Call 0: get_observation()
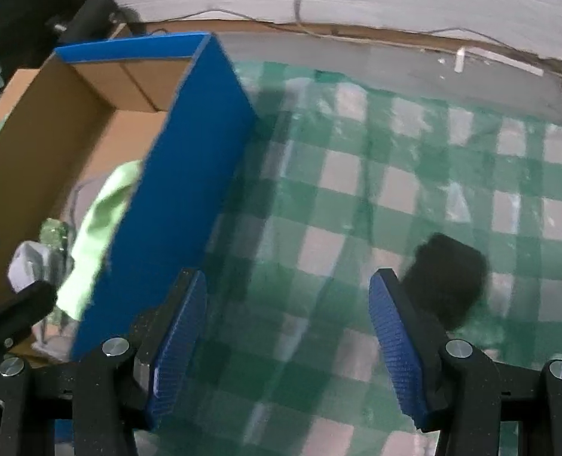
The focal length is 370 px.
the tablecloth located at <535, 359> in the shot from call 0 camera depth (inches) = 8.9
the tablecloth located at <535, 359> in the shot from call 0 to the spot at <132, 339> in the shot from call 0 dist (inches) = 11.2
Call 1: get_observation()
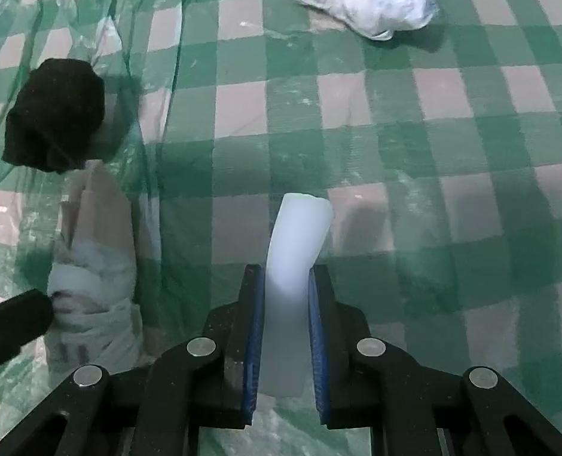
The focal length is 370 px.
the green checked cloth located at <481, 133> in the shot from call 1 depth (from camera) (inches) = 7.0
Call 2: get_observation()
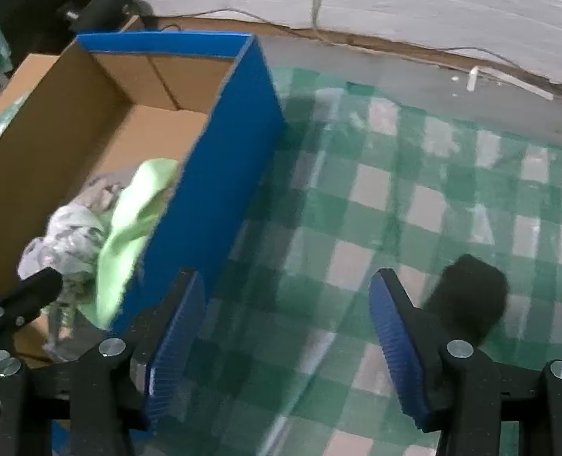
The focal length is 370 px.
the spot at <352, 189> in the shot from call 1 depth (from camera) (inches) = 7.2
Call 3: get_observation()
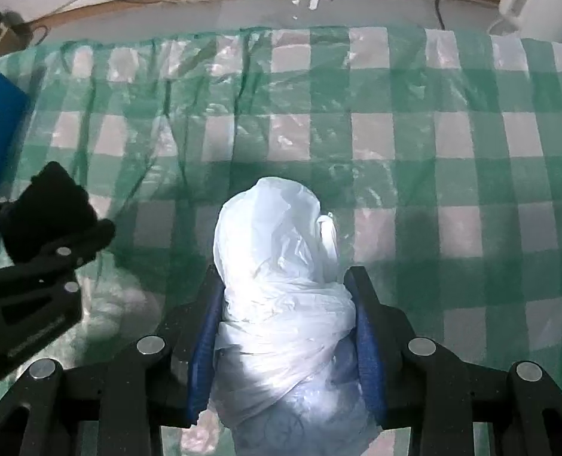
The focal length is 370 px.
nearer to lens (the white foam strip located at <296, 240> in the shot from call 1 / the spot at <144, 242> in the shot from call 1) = white foam strip located at <296, 240> in the shot from call 1
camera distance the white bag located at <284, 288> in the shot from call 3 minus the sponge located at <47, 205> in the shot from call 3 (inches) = -3.1
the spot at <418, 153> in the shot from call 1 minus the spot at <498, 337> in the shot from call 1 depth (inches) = 1.2
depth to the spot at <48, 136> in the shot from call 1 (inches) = 6.4
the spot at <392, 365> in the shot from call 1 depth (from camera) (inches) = 2.9
